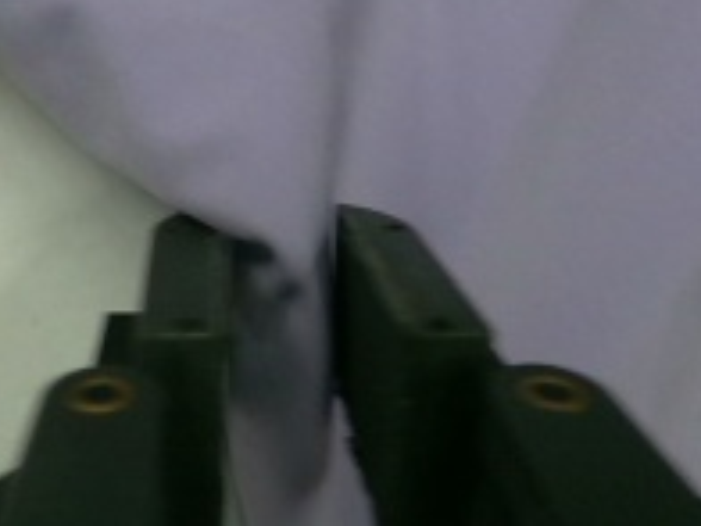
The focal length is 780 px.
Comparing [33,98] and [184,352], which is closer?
[184,352]

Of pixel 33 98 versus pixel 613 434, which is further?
pixel 33 98

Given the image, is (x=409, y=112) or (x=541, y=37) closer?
(x=409, y=112)

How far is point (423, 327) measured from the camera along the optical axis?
0.078m

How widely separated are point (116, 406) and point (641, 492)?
0.042m

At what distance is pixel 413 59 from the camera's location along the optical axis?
125 millimetres

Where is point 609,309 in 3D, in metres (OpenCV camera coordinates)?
(0.042, 0.007, 0.138)

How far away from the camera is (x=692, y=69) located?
17.2cm

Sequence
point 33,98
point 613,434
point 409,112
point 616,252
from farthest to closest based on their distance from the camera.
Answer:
1. point 616,252
2. point 409,112
3. point 33,98
4. point 613,434

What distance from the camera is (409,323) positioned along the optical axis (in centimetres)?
7.8

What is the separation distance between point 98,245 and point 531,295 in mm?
68

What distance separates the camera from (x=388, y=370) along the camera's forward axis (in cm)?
8.1

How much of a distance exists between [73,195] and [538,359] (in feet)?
0.244

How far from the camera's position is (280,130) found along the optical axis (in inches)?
3.84

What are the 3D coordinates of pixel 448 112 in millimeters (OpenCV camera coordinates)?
(15, -24, 128)

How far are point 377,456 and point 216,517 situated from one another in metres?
0.018

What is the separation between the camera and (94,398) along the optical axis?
69mm

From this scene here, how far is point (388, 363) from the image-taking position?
0.265ft

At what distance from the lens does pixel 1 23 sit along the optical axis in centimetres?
8.8

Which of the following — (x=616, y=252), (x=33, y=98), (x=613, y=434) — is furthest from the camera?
(x=616, y=252)

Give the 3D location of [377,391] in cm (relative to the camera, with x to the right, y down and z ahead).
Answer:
(0.2, 1.3, 8.4)

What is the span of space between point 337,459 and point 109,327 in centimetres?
3.3

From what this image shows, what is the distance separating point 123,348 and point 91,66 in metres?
0.035
